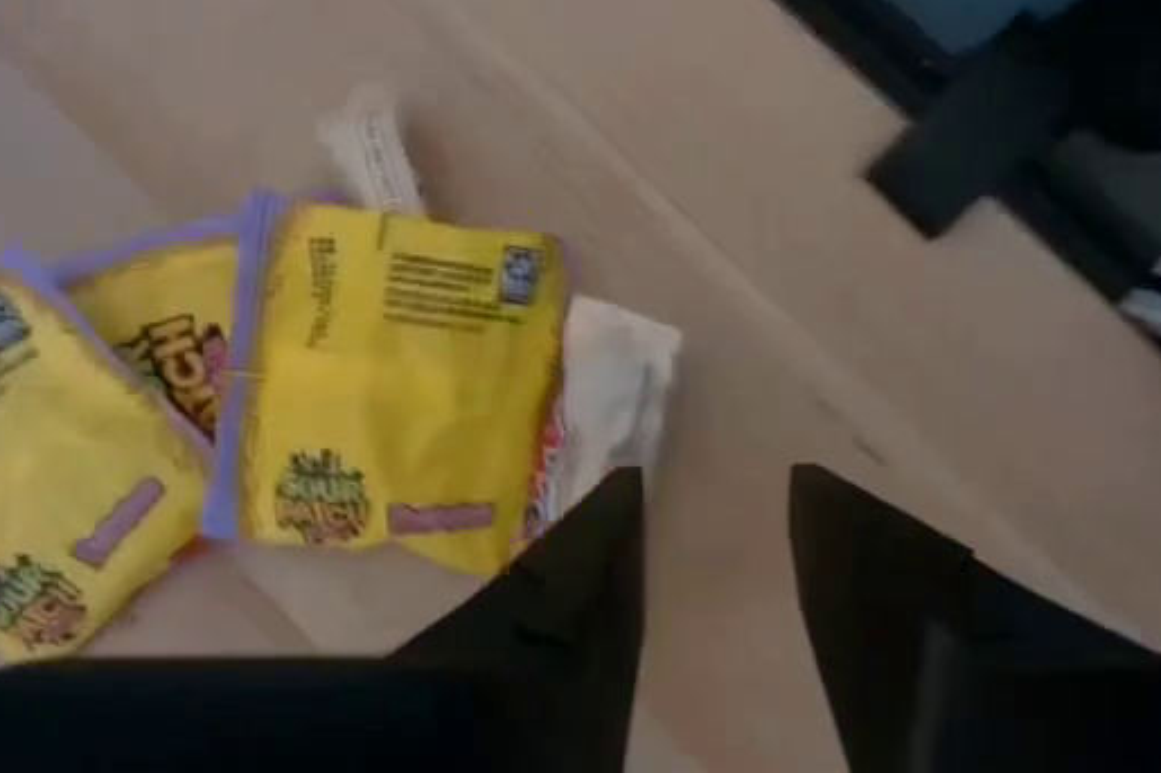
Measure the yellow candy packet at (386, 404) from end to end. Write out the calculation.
True span ~ 7.5 cm
Edge pixels: (367, 547), (411, 219)
Apparent span = sqrt((411 - 367)**2 + (547 - 219)**2) = 331 px
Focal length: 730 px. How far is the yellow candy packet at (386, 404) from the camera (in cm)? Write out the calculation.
Depth = focal length * true span / apparent span = 730 * 7.5 / 331 = 16.5 cm
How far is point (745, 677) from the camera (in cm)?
17.5
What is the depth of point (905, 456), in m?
0.179
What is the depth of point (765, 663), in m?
0.176
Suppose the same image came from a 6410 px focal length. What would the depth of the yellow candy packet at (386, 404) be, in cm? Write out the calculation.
Depth = focal length * true span / apparent span = 6410 * 7.5 / 331 = 145.2 cm
